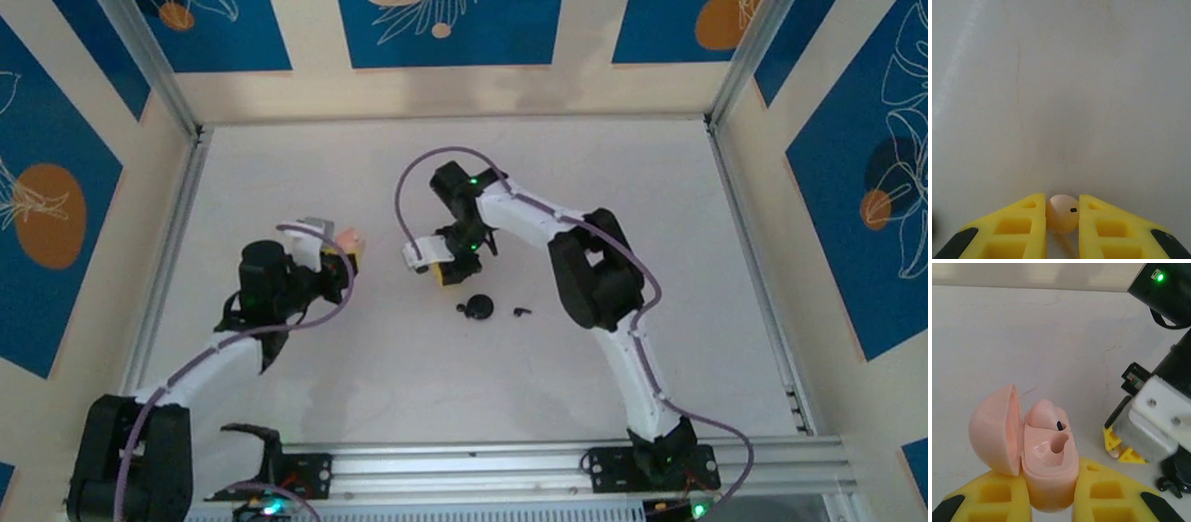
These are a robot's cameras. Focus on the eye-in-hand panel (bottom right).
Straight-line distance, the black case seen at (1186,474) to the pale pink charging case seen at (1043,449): 255 mm.
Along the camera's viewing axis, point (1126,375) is 231 mm out.
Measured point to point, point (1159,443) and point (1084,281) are 571 mm apart.
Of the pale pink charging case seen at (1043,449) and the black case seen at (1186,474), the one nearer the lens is the pale pink charging case.
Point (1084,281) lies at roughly 599 mm from the camera.
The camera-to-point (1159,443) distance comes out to 147 mm.
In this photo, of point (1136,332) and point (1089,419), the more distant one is point (1136,332).
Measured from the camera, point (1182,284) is 175 mm away.
